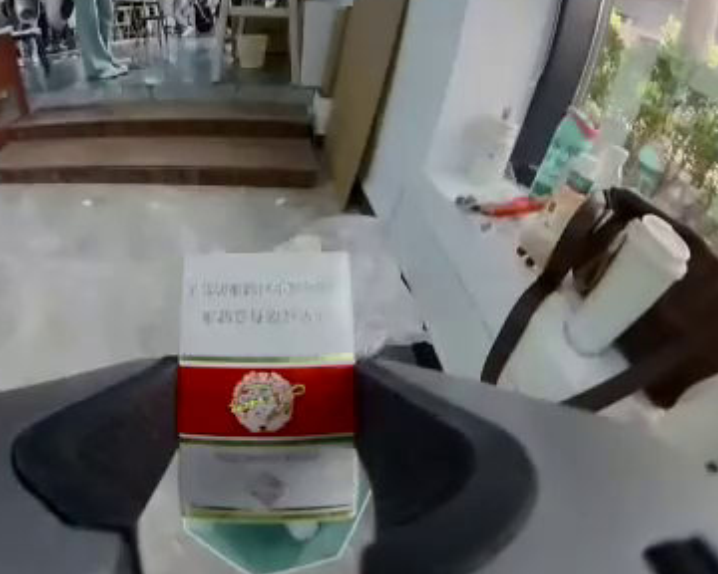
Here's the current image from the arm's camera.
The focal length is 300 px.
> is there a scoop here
no
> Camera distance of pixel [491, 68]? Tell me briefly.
Estimated at 21.6 in.
